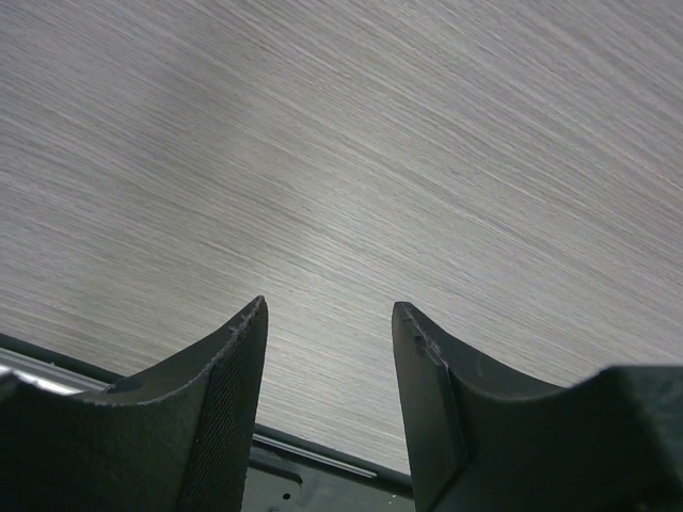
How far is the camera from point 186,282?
0.303m

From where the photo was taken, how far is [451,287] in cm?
34.0

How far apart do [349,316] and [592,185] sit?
230mm

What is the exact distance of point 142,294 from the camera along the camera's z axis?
299mm

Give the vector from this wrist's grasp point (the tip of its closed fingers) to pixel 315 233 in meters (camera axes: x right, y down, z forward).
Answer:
(-0.017, -0.037, 0.163)

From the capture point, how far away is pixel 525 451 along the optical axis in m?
0.054

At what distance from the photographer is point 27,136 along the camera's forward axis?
0.267 metres

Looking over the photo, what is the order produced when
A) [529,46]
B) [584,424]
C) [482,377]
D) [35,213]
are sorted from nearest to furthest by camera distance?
1. [584,424]
2. [482,377]
3. [35,213]
4. [529,46]

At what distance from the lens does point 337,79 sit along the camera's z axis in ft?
0.968

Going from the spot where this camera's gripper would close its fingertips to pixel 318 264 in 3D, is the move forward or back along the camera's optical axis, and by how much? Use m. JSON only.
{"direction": "forward", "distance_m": 0.168}

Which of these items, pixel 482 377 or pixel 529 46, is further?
pixel 529 46

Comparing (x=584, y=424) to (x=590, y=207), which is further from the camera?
(x=590, y=207)

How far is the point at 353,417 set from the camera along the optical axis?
34.7 cm

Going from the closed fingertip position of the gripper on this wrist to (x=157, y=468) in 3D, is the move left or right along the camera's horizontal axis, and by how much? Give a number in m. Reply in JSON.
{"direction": "left", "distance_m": 0.023}

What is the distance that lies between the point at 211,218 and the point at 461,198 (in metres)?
0.189

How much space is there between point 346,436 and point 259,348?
250 mm

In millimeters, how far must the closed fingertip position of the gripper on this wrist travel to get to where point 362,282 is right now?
178

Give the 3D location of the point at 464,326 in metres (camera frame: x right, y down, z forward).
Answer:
(0.102, 0.057, 0.349)

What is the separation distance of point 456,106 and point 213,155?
18.1 centimetres

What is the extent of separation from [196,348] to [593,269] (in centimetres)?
36.4

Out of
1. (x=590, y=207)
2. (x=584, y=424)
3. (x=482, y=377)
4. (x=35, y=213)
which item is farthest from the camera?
(x=590, y=207)

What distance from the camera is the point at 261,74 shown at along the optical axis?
0.937 ft

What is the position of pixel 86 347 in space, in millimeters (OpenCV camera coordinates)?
(-184, 64, 298)

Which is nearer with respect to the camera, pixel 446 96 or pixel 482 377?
pixel 482 377

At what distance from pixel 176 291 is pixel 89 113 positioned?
0.131 m

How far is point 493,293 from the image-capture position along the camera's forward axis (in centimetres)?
34.8

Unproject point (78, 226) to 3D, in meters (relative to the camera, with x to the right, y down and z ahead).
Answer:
(-0.180, -0.022, 0.283)
